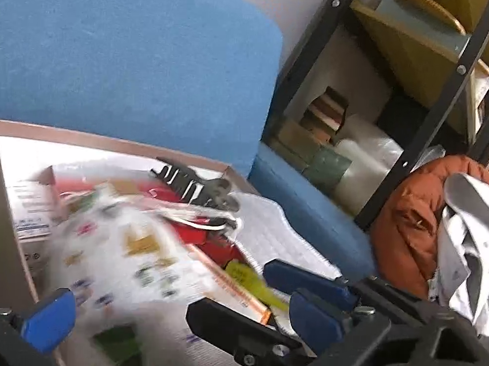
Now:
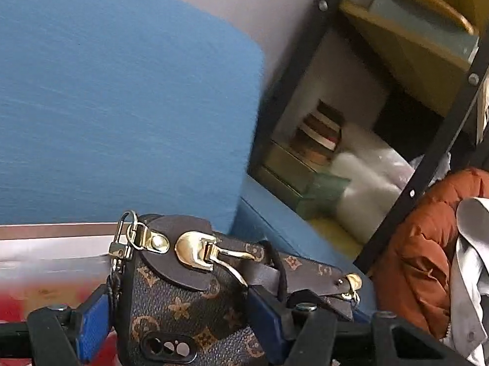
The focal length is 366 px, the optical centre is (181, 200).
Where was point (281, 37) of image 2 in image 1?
[298, 27]
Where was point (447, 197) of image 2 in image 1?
[436, 170]
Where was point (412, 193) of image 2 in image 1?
[405, 164]
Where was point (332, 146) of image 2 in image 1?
[337, 127]
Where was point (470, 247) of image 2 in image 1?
[456, 214]
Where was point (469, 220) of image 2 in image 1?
[456, 193]
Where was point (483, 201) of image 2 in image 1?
[469, 178]
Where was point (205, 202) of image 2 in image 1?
[228, 151]
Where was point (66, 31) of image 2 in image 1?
out of view
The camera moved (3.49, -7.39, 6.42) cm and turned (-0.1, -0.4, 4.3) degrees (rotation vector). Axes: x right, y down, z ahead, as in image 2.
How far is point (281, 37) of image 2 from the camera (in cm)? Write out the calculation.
Same point in image 1: (298, 27)
Lens distortion: too large to triangulate
Depth: about 50.7 cm
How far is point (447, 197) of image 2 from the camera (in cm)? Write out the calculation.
Same point in image 1: (436, 170)
Lens distortion: too large to triangulate
Depth: about 41.4 cm
